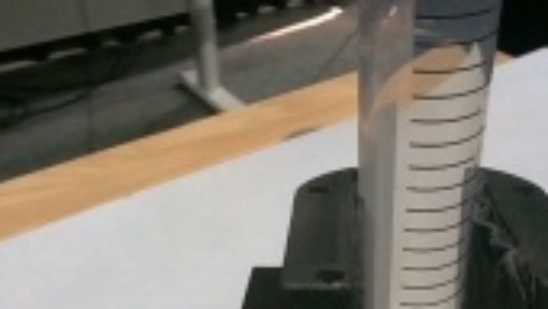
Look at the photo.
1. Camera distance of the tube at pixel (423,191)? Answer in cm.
7.6
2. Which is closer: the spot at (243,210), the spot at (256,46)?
spot at (243,210)
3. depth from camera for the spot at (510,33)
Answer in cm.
146.7
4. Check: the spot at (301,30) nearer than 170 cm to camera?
No
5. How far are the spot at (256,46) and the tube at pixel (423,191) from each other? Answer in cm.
225.4
